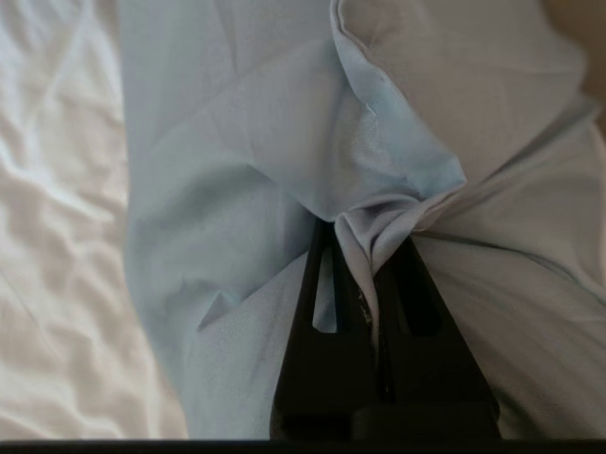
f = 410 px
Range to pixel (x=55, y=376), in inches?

13.9 inches.

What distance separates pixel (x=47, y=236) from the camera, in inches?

15.0 inches.

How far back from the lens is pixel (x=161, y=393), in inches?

13.6 inches.

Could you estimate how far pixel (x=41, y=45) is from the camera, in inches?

16.7 inches.

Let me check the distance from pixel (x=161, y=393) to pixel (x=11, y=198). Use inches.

9.1 inches.

